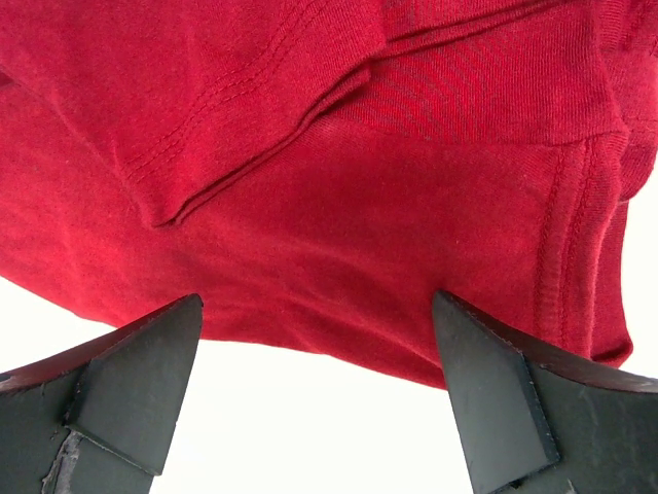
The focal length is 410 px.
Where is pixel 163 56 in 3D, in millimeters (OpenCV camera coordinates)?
(-51, -59, 124)

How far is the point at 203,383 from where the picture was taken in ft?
0.70

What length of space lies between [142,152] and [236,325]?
0.263 ft

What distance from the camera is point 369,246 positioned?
5.22 inches

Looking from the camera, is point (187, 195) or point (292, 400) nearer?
point (187, 195)

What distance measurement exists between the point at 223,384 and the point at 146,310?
0.216 feet

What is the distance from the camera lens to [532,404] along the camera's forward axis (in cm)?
7.7

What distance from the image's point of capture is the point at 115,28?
0.12m

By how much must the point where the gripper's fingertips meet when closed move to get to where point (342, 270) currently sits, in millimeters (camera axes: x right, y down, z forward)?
(9, -12, -8)

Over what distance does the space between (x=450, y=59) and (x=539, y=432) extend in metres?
0.10

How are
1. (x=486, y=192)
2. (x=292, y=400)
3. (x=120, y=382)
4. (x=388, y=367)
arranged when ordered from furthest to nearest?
(x=292, y=400) > (x=388, y=367) > (x=486, y=192) > (x=120, y=382)

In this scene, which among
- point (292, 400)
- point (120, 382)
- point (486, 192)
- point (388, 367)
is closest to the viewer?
point (120, 382)

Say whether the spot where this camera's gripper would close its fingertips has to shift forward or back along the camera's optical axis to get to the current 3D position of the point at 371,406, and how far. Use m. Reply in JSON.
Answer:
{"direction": "forward", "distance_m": 0.051}

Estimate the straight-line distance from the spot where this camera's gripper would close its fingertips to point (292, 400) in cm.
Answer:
8.3

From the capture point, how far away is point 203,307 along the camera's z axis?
6.37 inches

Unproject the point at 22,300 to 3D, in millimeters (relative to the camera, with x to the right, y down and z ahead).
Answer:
(-161, 26, 210)

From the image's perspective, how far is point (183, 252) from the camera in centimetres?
14.8

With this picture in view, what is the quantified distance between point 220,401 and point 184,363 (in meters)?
0.10

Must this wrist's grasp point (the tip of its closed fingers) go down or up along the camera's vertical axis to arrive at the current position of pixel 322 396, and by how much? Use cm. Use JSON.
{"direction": "down", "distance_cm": 5.4}

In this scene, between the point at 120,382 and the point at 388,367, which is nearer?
the point at 120,382

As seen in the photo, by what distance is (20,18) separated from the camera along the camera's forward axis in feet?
0.42

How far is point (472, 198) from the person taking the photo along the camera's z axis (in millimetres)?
115

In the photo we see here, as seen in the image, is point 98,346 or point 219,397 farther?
point 219,397

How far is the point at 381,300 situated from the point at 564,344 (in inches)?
2.45

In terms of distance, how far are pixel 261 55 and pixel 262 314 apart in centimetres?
9.9

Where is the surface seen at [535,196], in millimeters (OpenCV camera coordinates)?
(56, -15, 111)

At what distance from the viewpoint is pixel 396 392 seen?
0.20m
